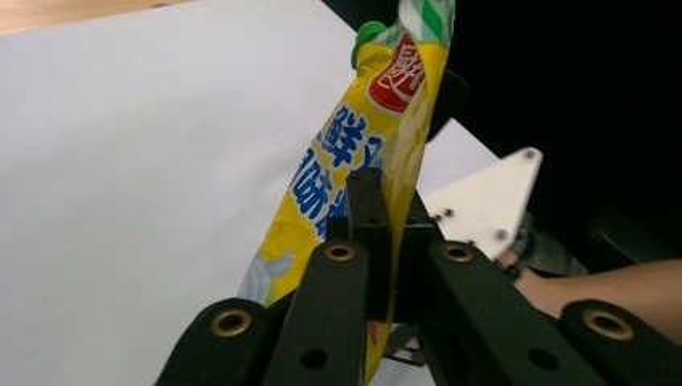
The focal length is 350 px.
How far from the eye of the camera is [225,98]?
1.241ft

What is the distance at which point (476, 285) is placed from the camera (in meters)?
0.065

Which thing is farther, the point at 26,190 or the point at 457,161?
the point at 457,161

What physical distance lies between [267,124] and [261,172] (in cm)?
6.7

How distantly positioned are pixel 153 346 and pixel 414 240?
0.231 meters

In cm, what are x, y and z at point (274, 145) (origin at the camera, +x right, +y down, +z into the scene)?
(-7.1, -5.1, 37.4)

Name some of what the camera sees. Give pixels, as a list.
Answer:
- bag (346,161)

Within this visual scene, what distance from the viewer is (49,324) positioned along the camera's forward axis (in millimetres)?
217

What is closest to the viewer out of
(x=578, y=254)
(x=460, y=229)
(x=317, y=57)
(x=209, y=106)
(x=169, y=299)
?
(x=460, y=229)

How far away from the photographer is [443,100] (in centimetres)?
29.7

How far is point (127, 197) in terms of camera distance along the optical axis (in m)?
0.279

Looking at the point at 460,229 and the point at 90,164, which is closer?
the point at 460,229

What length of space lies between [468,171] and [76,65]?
1.556ft

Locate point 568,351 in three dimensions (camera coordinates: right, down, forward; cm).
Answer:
(3.3, 2.3, 5.1)

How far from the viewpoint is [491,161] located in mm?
542

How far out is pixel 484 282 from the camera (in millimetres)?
65

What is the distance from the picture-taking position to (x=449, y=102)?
0.972 feet

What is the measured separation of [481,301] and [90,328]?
258 millimetres
